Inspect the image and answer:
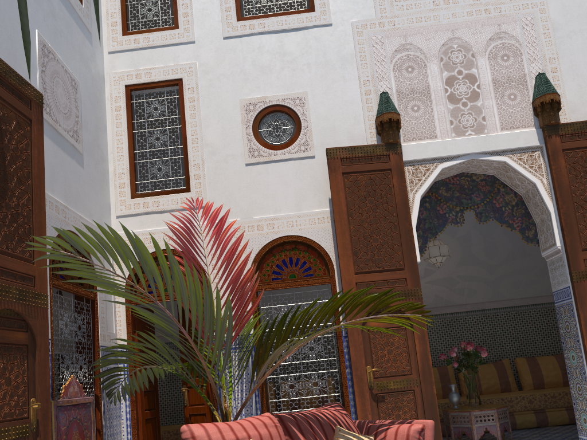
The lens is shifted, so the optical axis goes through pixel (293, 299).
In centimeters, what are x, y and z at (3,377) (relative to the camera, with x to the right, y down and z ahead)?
(-129, 35, 224)

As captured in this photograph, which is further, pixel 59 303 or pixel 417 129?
pixel 59 303

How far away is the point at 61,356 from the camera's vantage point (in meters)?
4.44

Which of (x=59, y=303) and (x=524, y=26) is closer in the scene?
(x=524, y=26)

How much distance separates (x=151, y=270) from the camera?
2.43 m

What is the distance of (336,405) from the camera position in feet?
9.65

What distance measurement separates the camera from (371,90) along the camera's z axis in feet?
13.0

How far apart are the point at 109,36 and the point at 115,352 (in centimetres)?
275

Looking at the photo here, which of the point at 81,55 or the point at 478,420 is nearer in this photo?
the point at 81,55

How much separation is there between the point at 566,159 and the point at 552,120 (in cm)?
32

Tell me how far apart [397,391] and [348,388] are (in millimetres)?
346

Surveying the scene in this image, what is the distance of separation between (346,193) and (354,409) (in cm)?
159

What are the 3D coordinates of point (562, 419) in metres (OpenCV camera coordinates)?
(2.72, 1.22, 5.07)

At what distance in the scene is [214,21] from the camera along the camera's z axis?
4.14 meters

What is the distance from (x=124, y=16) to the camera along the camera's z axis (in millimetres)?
4188

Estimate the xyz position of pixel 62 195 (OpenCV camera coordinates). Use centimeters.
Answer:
(-145, -65, 317)

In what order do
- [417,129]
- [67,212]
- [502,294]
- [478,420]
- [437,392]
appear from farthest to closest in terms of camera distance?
[502,294] → [437,392] → [478,420] → [417,129] → [67,212]

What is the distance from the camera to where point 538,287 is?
597 cm

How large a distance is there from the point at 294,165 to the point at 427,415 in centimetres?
212

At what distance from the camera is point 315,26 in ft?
13.4

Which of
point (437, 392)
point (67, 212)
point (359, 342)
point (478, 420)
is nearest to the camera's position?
point (67, 212)

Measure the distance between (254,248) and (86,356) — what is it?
1419 millimetres

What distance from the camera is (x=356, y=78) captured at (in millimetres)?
4000
